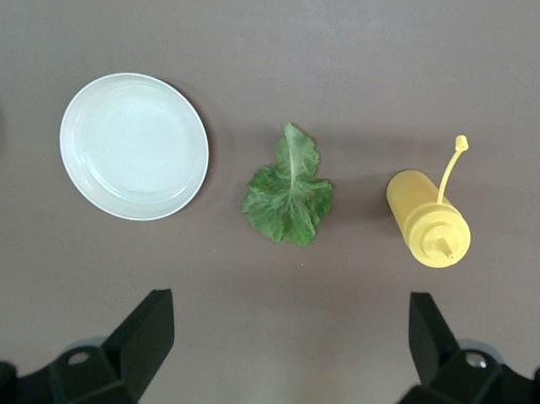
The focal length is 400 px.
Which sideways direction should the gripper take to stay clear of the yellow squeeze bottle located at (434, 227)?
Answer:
Left
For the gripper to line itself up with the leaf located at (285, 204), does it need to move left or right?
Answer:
Left
